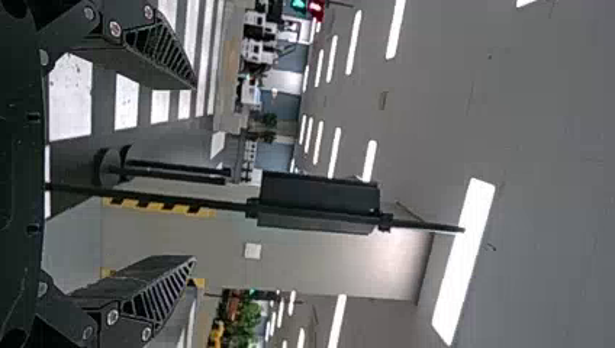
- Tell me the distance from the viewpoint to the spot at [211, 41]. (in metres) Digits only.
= 4.973
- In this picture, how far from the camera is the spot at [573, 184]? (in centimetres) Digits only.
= 150.8
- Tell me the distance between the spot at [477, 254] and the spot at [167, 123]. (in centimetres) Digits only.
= 325.5
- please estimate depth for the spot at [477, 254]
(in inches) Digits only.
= 82.0
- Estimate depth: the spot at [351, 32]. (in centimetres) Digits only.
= 630.7
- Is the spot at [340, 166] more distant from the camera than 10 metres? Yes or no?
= no
